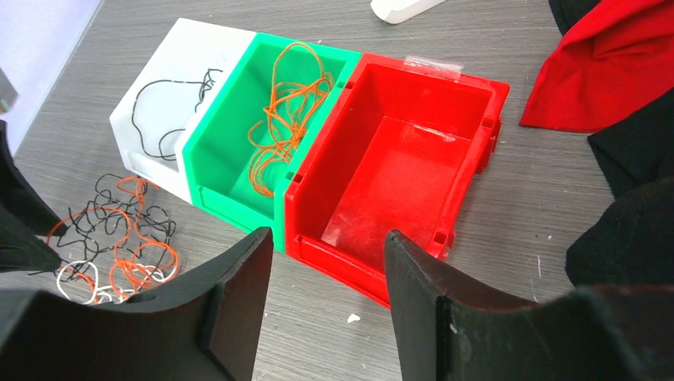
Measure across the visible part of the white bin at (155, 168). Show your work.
Real span ≈ 18.3 cm
Opposite edges: (143, 177), (202, 23)
Apparent span = sqrt((202 - 143)^2 + (177 - 23)^2) = 165 px
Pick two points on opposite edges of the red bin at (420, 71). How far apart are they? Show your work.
Real span ≈ 17.7 cm
Opposite edges: (336, 278), (442, 77)
Apparent span = sqrt((442 - 336)^2 + (278 - 77)^2) = 227 px
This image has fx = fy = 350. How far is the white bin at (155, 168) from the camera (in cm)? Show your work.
Distance = focal length * real span / apparent span = 350 * 18.3 / 165 = 38.8 cm
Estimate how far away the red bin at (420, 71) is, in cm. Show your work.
Distance = focal length * real span / apparent span = 350 * 17.7 / 227 = 27.3 cm
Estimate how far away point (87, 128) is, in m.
0.501
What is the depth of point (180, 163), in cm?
32.5
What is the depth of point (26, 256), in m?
0.276
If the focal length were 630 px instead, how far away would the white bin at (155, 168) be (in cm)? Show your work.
Distance = focal length * real span / apparent span = 630 * 18.3 / 165 = 69.9 cm
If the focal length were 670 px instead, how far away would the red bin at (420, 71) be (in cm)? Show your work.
Distance = focal length * real span / apparent span = 670 * 17.7 / 227 = 52.2 cm
